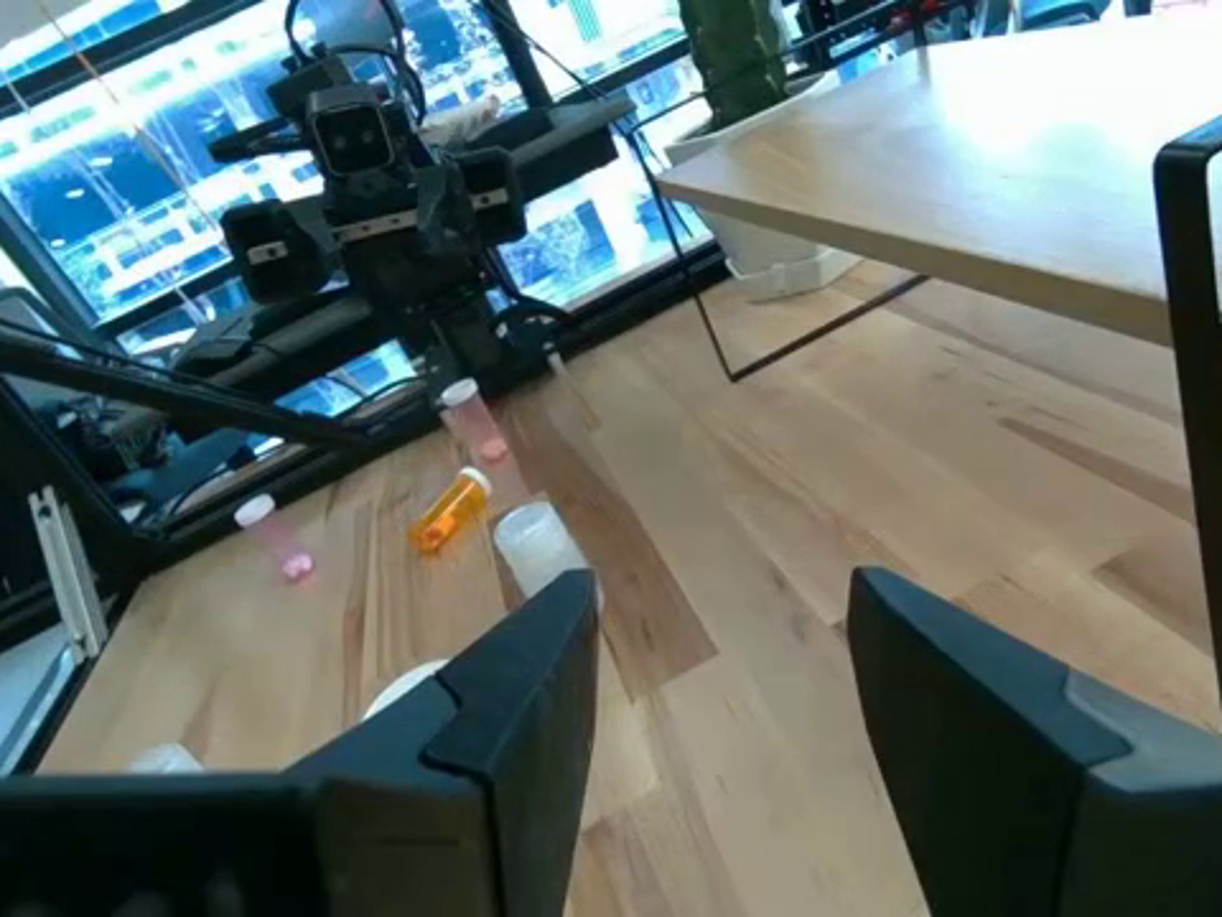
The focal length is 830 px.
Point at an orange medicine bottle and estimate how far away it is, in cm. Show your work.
Location: (456, 508)
Edges: (422, 550), (485, 477)
Apparent size = √((485 - 422)² + (550 - 477)²) = 96 px
Physical size ≈ 6.4 cm
Depth = focal length × physical size / apparent size = 830 × 6.4 / 96 = 55.3 cm
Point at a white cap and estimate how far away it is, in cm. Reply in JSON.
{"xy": [253, 510], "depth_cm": 56.4}
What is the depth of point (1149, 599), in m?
0.29
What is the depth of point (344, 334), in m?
1.05
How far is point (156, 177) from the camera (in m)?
3.11
